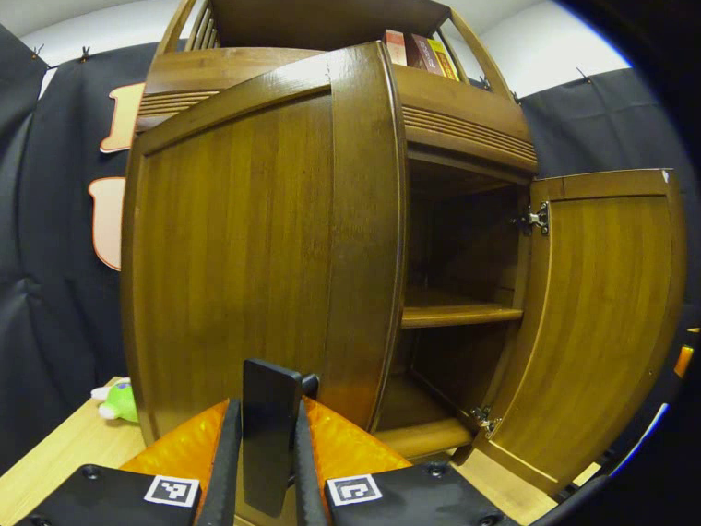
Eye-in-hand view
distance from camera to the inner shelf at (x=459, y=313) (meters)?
0.405 meters
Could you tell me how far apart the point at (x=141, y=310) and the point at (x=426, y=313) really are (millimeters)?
355 millimeters
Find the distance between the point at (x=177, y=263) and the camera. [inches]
8.7 inches
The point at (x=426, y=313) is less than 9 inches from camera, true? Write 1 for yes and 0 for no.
0
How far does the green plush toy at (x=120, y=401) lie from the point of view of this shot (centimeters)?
42.3 centimeters
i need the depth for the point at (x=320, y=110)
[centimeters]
14.6 centimeters
